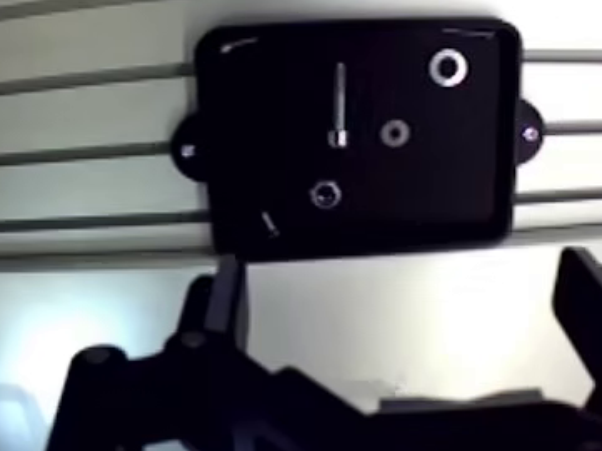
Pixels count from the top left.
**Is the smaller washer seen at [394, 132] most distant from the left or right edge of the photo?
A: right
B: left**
B

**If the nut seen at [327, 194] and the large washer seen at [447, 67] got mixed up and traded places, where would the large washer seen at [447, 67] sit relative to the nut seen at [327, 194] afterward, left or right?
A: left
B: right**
A

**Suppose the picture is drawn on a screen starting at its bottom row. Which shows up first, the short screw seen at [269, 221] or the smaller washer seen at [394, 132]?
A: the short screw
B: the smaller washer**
A

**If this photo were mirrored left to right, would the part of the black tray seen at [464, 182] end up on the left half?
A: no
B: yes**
B

